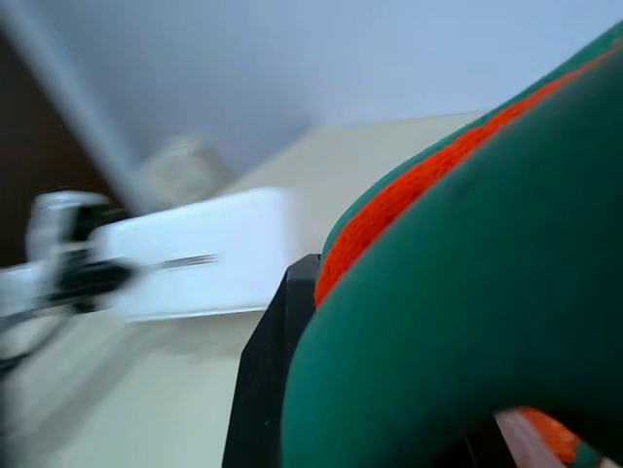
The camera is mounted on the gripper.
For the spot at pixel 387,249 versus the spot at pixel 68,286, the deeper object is the spot at pixel 68,286.
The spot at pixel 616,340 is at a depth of 0.053 metres.
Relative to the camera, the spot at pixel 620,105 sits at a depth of 0.052 metres.
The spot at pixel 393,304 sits 0.059 metres from the camera.
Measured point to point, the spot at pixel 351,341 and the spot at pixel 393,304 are 0.009 metres apart.
